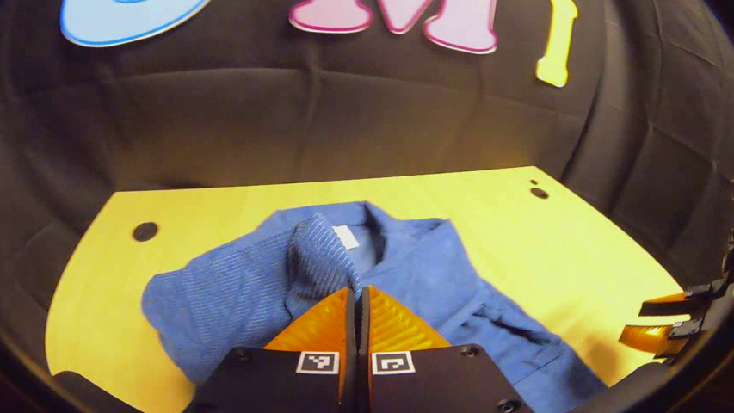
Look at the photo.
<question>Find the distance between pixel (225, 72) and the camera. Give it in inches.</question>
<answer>about 12.5 inches</answer>
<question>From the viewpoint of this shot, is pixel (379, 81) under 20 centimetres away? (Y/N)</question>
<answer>N</answer>
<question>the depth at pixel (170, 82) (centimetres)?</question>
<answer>about 29.2 centimetres</answer>
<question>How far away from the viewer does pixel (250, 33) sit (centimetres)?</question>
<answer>about 28.5 centimetres</answer>
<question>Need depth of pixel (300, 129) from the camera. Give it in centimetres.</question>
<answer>about 43.5 centimetres</answer>
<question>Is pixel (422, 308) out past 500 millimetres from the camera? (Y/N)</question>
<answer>N</answer>
